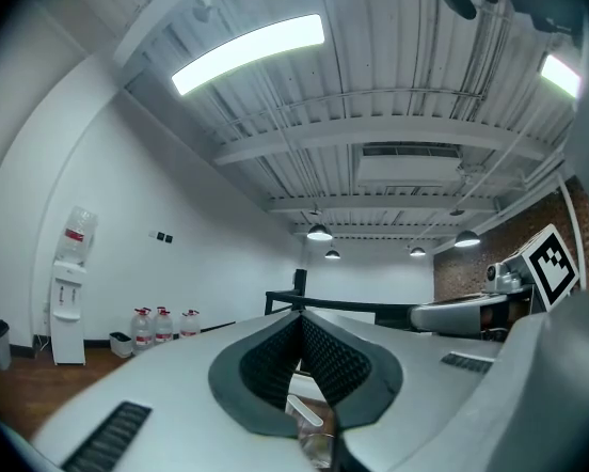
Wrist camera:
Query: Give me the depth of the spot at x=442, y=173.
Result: Maybe 1.64 m.
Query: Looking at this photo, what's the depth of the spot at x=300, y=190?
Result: 3.32 m from the camera.
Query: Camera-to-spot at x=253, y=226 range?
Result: About 3.35 m from the camera.
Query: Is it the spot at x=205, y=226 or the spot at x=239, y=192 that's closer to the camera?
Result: The spot at x=205, y=226 is closer to the camera.
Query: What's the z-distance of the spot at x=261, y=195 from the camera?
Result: That's 3.51 m.
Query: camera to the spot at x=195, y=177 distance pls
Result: 2.03 m, roughly.
